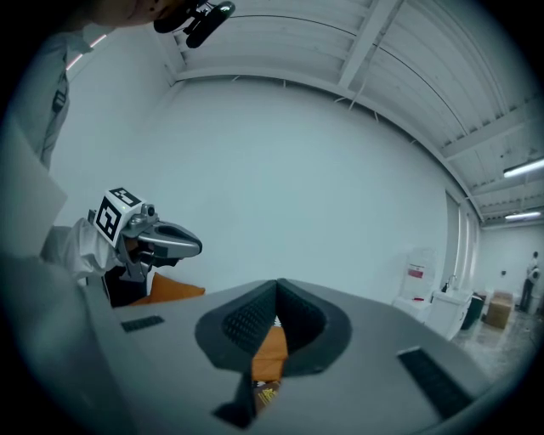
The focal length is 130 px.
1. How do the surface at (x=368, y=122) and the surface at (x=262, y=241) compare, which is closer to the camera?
the surface at (x=262, y=241)
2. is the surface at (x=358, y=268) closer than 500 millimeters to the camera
no
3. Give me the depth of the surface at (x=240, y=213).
851 millimeters
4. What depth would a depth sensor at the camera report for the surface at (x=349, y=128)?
998 millimeters
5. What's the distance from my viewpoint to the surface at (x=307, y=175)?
909 millimeters
